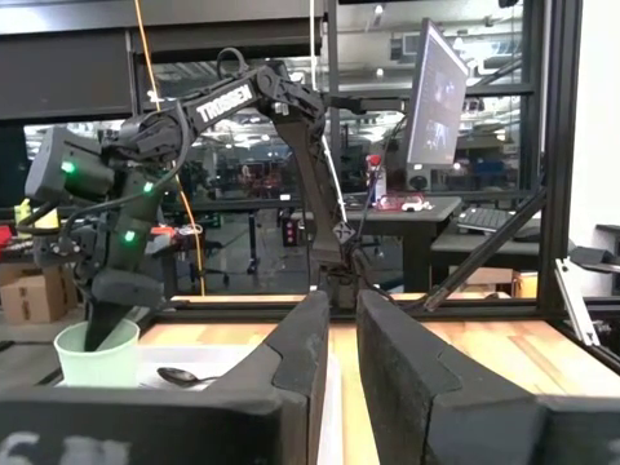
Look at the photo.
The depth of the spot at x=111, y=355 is 16.8 inches.
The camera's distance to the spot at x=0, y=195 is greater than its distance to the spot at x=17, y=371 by 43.8 inches.
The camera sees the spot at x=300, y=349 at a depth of 2.8 inches.
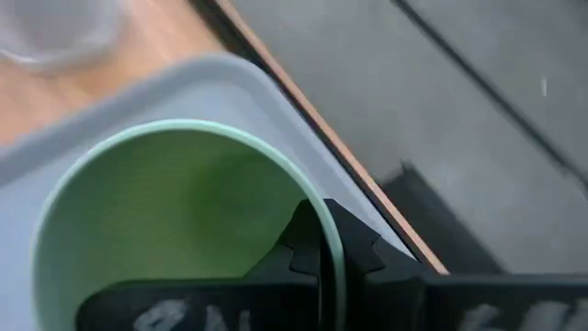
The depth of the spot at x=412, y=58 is 39.8 inches.
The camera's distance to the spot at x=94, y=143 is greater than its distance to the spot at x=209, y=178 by 5.7 inches.
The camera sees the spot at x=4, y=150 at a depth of 9.6 inches.
